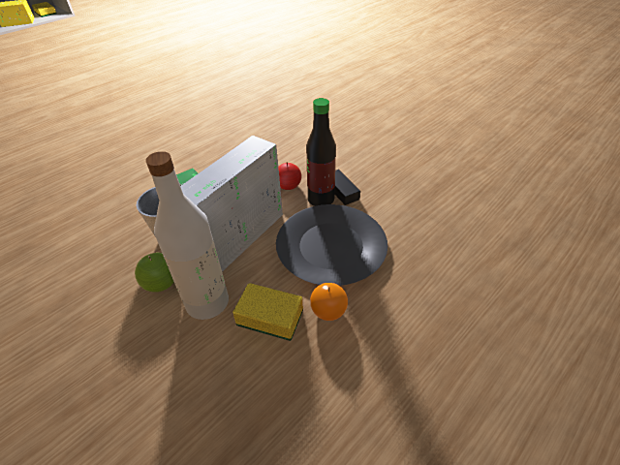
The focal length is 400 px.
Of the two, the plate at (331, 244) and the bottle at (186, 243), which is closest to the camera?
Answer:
bottle
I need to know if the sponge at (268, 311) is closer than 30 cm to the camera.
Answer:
No.
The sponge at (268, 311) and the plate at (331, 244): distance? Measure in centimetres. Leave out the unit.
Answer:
21.1
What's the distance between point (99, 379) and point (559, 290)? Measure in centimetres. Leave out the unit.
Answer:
77.7
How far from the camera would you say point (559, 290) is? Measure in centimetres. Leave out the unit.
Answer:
71.4
